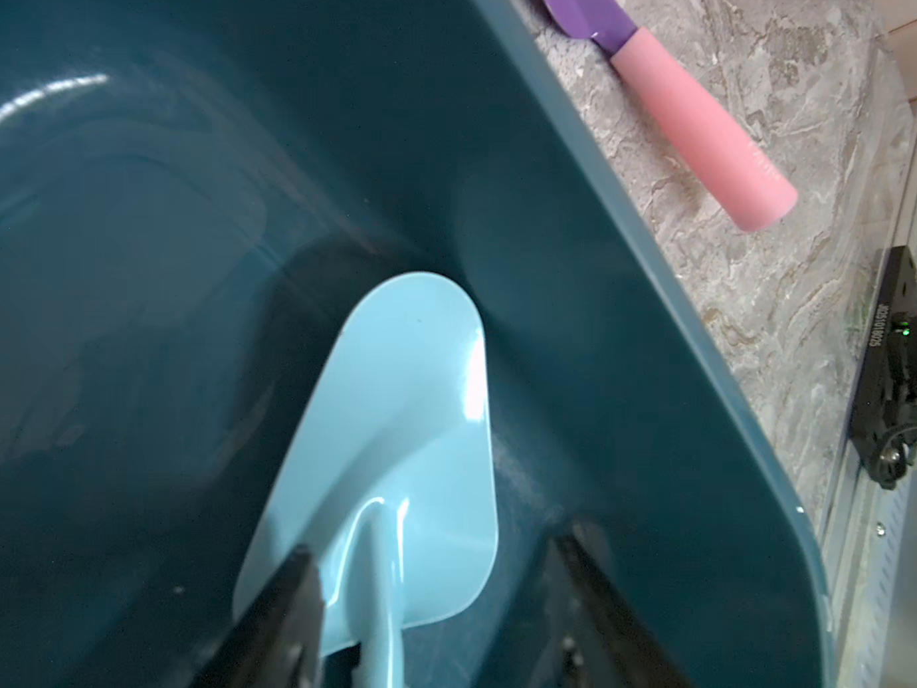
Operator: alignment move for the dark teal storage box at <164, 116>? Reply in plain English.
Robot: Relative to where the gripper currently aims, the dark teal storage box at <164, 116> lies 5.8 cm to the left and 7.8 cm up.
